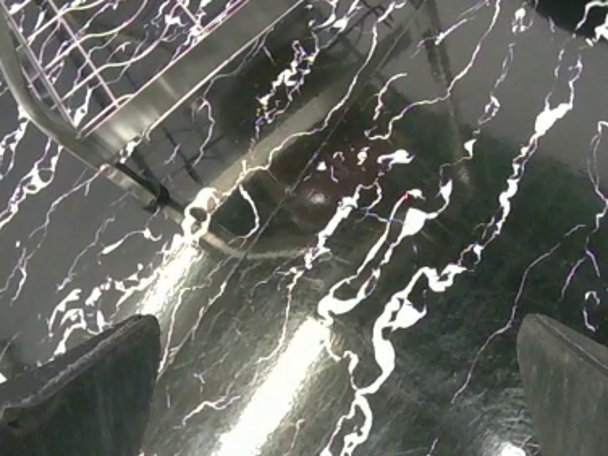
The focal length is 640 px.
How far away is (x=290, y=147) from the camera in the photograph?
0.461 meters

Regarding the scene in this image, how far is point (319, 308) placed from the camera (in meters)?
0.412

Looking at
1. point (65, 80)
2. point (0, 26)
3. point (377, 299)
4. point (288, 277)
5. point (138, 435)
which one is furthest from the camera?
point (65, 80)

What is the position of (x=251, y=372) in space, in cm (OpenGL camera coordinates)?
(-3.4, -9.4, -41.3)

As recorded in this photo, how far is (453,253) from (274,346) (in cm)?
13.1

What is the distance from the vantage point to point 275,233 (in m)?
0.442

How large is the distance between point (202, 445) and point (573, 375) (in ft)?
1.108

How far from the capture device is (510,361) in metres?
0.359

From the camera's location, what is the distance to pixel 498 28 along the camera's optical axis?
0.435 m

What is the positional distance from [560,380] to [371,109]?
35.1 cm

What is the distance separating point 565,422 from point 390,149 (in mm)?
331

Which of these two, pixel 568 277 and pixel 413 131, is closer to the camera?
pixel 568 277

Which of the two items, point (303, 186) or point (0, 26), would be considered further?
point (303, 186)

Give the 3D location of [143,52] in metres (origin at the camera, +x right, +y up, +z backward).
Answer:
(-0.134, 0.147, -0.544)

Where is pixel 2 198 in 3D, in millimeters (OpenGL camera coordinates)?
(-251, 25, -544)

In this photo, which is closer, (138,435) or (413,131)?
(138,435)

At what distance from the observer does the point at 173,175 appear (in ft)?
1.606

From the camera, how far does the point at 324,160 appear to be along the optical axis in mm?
448

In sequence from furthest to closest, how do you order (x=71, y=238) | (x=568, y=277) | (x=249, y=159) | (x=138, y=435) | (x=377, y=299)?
1. (x=71, y=238)
2. (x=249, y=159)
3. (x=377, y=299)
4. (x=568, y=277)
5. (x=138, y=435)

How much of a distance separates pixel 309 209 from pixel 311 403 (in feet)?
0.429

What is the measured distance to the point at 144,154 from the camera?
506 mm

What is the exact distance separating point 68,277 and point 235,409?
0.580 feet

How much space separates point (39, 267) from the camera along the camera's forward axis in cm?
50.4
